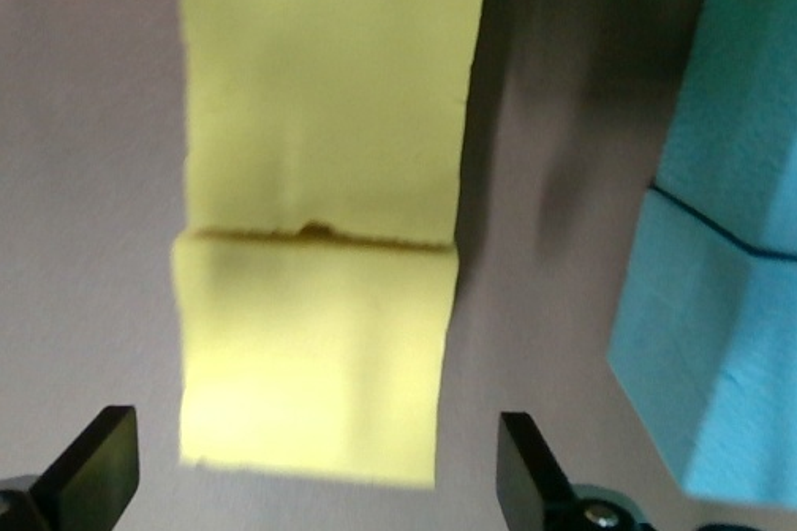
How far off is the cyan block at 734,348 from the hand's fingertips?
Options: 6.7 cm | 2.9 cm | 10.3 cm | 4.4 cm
10.3 cm
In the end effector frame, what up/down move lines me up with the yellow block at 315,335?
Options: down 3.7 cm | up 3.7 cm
up 3.7 cm
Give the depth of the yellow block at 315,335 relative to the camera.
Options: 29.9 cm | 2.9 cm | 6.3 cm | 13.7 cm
13.7 cm
